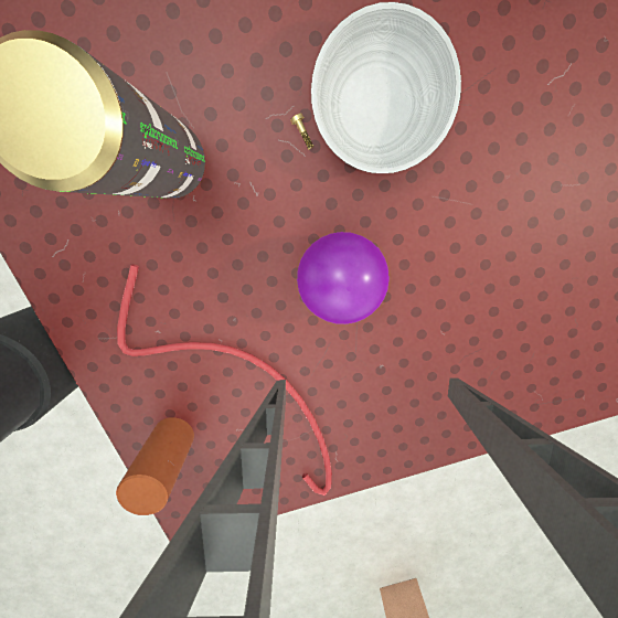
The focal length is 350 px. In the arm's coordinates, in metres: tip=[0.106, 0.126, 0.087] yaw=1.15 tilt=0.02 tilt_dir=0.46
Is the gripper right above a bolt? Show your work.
Bolt: at (301, 129)
Where the gripper would land: (336, 310)
Offset right in the image ≈ -0.021 m
Offset up in the image ≈ 0.116 m
Image right, in the arm's axes = (cos(yaw), sin(yaw)) = (cos(1.15), sin(1.15)) = (0.408, 0.913)
Image up, in the arm's axes = (-sin(yaw), cos(yaw)) = (-0.913, 0.408)
Move = offset right * image right + offset up * image up = -0.021 * (0.408, 0.913) + 0.116 * (-0.913, 0.408) = (-0.114, 0.028) m
Goal = tip + move = (0.106, 0.126) + (-0.114, 0.028) = (-0.008, 0.154) m
Length of the move = sqrt((-0.114)^2 + 0.028^2) = 0.117 m
Lined up (within 0.02 m)? 0.117 >= 0.02, so no
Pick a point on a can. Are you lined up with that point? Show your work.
Can: at (87, 125)
Where the gripper would land: (336, 310)
Offset right in the image ≈ -0.101 m
Offset up in the image ≈ 0.093 m
Image right, in the arm's axes = (cos(yaw), sin(yaw)) = (cos(1.15), sin(1.15)) = (0.408, 0.913)
Image up, in the arm's axes = (-sin(yaw), cos(yaw)) = (-0.913, 0.408)
Move = offset right * image right + offset up * image up = -0.101 * (0.408, 0.913) + 0.093 * (-0.913, 0.408) = (-0.126, -0.054) m
Goal = tip + move = (0.106, 0.126) + (-0.126, -0.054) = (-0.020, 0.072) m
Length of the move = sqrt((-0.126)^2 + (-0.054)^2) = 0.137 m
Lined up (within 0.02 m)? 0.137 >= 0.02, so no
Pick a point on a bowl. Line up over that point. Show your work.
Bowl: at (385, 87)
Where the gripper would land: (336, 310)
Offset right in the image ≈ 0.038 m
Offset up in the image ≈ 0.144 m
Image right, in the arm's axes = (cos(yaw), sin(yaw)) = (cos(1.15), sin(1.15)) = (0.408, 0.913)
Image up, in the arm's axes = (-sin(yaw), cos(yaw)) = (-0.913, 0.408)
Move = offset right * image right + offset up * image up = 0.038 * (0.408, 0.913) + 0.144 * (-0.913, 0.408) = (-0.116, 0.093) m
Goal = tip + move = (0.106, 0.126) + (-0.116, 0.093) = (-0.010, 0.219) m
Length of the move = sqrt((-0.116)^2 + 0.093^2) = 0.149 m
Already lined up (within 0.02 m)? 0.149 >= 0.02, so no
